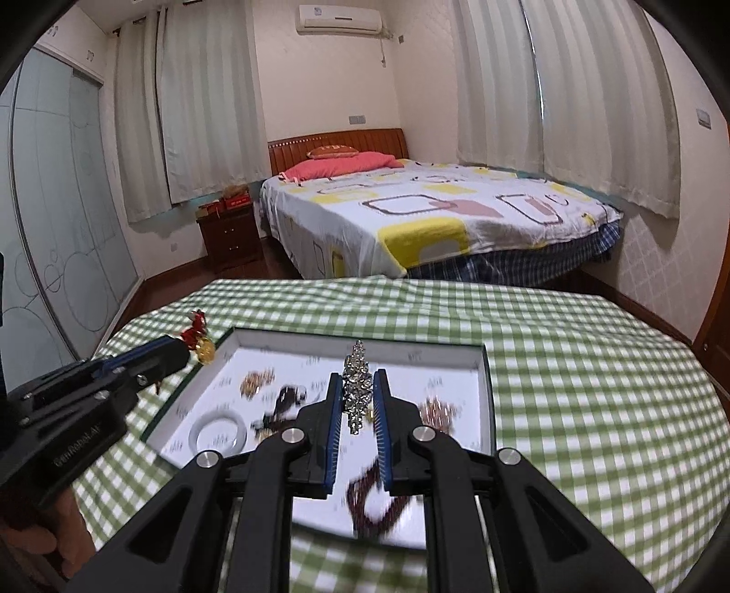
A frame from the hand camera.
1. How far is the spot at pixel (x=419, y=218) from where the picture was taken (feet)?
Its depth is about 2.0 feet.
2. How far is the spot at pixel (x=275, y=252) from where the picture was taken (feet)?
Its depth is about 7.3 feet.
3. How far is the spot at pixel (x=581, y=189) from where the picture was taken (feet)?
Its depth is about 3.5 feet.
